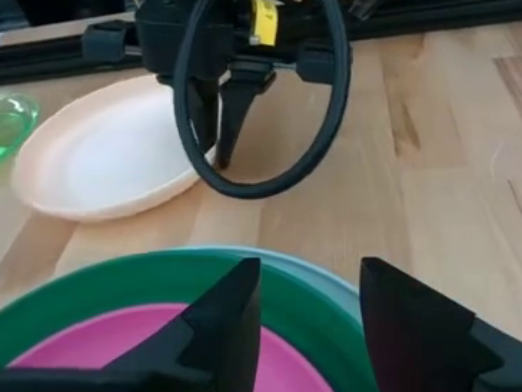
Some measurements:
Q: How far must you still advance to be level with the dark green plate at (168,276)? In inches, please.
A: About 4.9 inches.
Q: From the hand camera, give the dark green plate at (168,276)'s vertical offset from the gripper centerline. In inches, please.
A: 2.8 inches down.
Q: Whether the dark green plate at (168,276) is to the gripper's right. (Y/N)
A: N.
